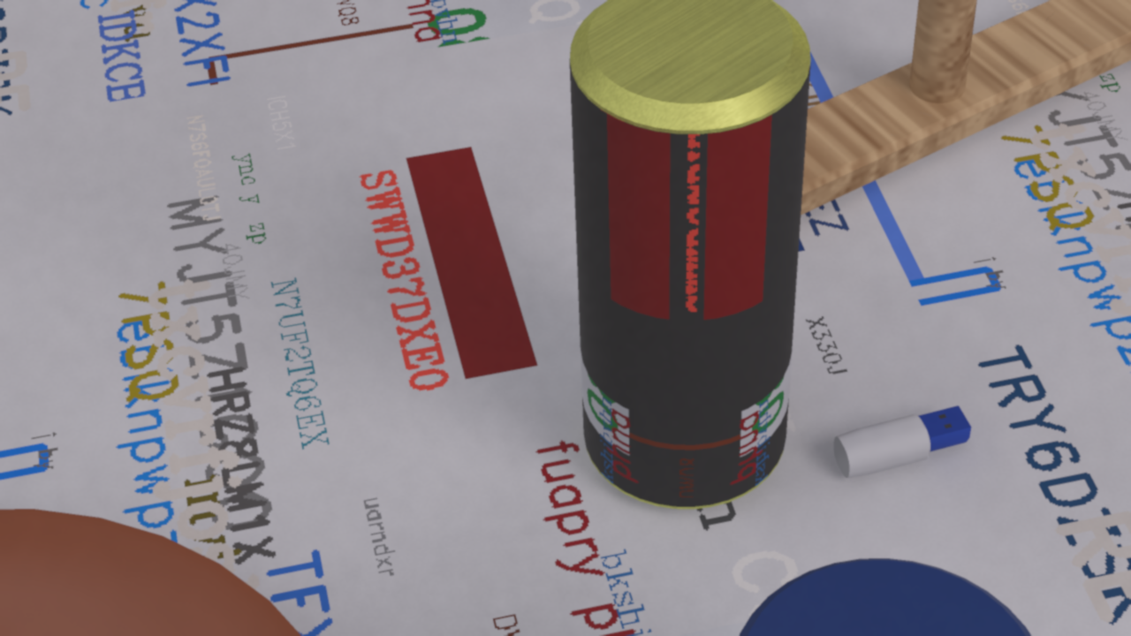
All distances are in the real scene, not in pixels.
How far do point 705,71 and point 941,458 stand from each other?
0.148m

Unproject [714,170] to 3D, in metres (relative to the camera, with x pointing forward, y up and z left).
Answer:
(0.456, 0.032, -0.032)

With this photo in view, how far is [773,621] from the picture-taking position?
39.9 centimetres

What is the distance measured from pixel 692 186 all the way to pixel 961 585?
4.26 inches

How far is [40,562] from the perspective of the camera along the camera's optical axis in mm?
516

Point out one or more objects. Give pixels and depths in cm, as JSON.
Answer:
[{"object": "can", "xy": [687, 240], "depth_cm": 47.1}]

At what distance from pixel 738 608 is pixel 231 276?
0.604 ft

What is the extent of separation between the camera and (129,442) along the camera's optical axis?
565mm

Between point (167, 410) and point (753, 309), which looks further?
point (167, 410)

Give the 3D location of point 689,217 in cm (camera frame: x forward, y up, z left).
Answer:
(46.6, 2.2, -2.7)

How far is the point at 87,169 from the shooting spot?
64.3cm

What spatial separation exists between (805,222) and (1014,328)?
70 millimetres

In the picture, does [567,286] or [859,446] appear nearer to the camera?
[859,446]

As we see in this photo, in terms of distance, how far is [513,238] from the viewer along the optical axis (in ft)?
2.021

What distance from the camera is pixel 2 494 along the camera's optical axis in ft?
1.817

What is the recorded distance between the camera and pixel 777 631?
398mm

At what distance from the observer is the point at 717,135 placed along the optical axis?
44.9 cm

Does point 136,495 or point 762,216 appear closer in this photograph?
point 762,216
